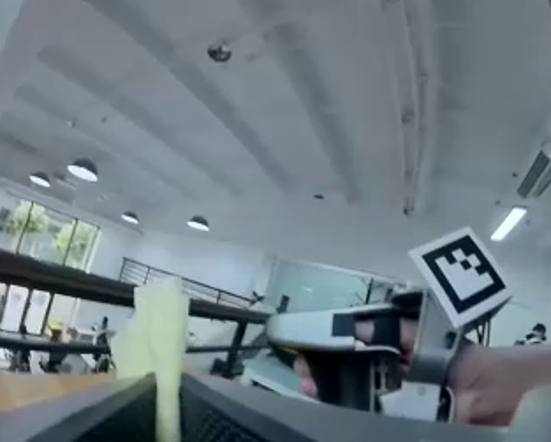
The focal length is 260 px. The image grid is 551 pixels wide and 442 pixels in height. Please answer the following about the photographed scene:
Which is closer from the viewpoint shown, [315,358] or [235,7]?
[315,358]

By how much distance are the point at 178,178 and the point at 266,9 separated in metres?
4.413

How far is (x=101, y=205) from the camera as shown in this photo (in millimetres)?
5576

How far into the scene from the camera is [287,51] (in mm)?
2774

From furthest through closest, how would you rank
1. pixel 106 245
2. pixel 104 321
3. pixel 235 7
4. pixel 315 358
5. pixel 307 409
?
pixel 106 245
pixel 104 321
pixel 235 7
pixel 315 358
pixel 307 409

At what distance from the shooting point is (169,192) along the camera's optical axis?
6.441 metres

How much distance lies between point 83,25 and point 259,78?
2236 millimetres

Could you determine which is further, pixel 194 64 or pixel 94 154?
pixel 94 154

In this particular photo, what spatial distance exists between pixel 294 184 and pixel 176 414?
227.29 inches

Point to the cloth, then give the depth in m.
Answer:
(164, 328), 0.098 m

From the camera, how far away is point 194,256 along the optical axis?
6322 mm

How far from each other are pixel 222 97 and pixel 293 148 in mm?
1500

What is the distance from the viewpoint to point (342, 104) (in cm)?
348.6

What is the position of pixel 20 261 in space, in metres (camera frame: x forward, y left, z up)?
(0.423, 0.588, -0.090)

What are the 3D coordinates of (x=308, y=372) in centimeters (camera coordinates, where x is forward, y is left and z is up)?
(23.3, -3.8, -13.4)

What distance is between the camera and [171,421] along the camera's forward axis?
0.086m

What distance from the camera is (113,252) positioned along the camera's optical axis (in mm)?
5725

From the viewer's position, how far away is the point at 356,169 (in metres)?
4.873
